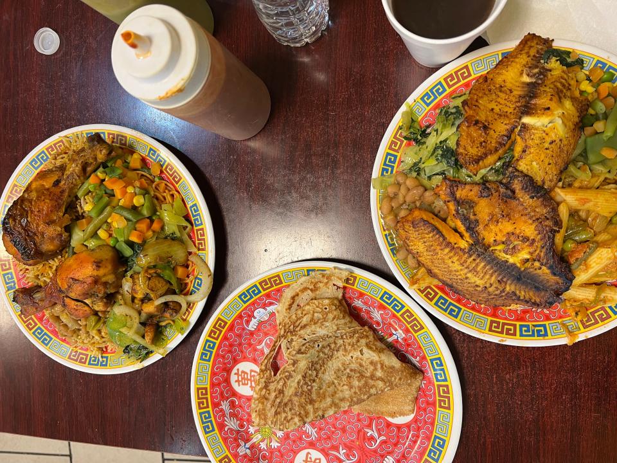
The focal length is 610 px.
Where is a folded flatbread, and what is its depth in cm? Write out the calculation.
Position in the image: (329, 364)
Edge pixels: (271, 348), (418, 390)
Apparent size = √((418 − 271)² + (390 − 348)²) = 153 px
Physical size ≈ 15.6 cm
Distance = focal length × physical size / apparent size = 610 × 15.6 / 153 = 62.2 cm
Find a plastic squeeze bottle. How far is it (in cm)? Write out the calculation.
Position in the image: (188, 72)
Edge pixels: (119, 27), (264, 124)
Apparent size = √((264 − 119)² + (124 − 27)²) = 174 px
Physical size ≈ 14.4 cm
Distance = focal length × physical size / apparent size = 610 × 14.4 / 174 = 50.5 cm
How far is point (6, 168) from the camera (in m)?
0.749
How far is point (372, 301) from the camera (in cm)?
63.0
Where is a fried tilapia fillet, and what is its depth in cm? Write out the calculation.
Position in the image: (492, 242)
Edge pixels: (403, 218), (568, 267)
Apparent size = √((568 − 403)² + (267 − 218)²) = 172 px
Physical size ≈ 15.0 cm
Distance = focal length × physical size / apparent size = 610 × 15.0 / 172 = 53.2 cm
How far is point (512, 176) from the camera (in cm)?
52.4
